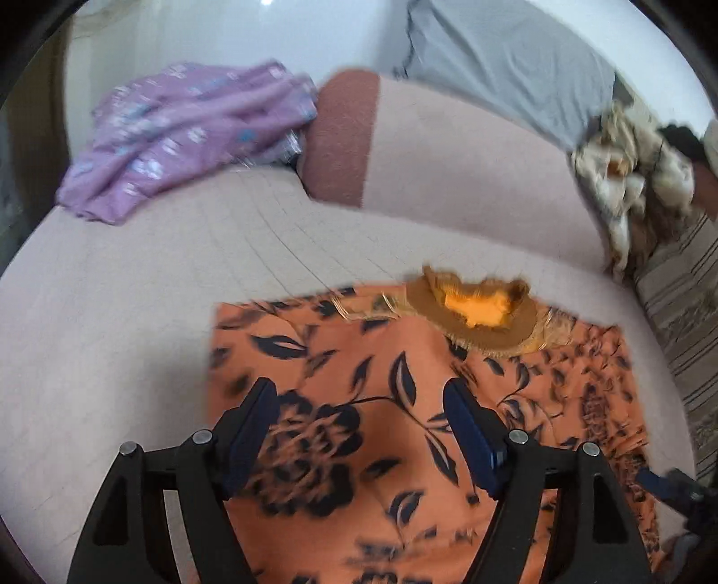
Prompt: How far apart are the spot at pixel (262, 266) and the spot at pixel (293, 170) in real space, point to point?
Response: About 28.1 cm.

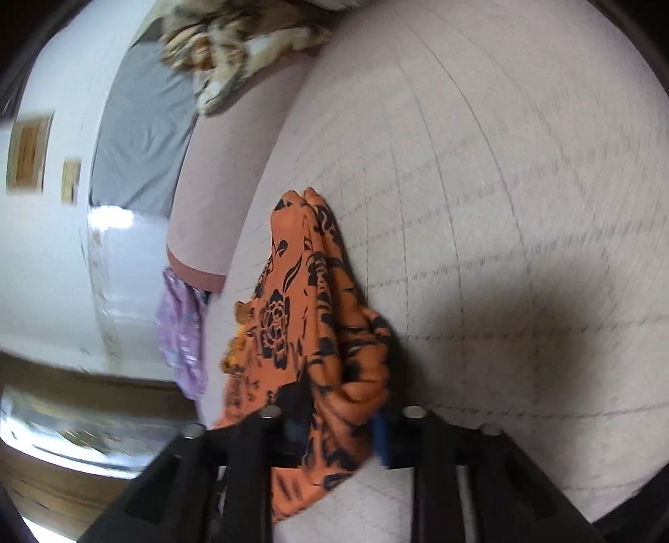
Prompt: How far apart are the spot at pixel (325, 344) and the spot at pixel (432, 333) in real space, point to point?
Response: About 5.7 cm.

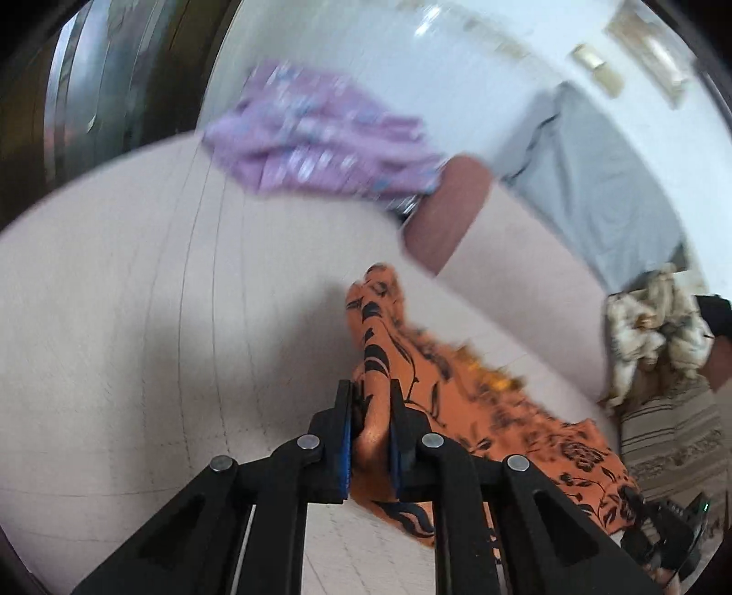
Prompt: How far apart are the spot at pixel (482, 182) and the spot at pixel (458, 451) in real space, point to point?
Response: About 60.4 cm.

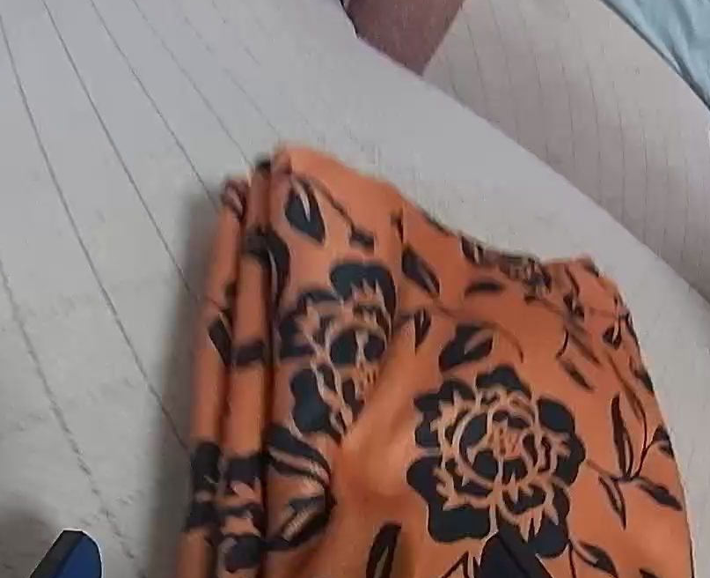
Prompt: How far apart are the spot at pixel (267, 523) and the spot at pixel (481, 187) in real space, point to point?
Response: About 39.9 cm.

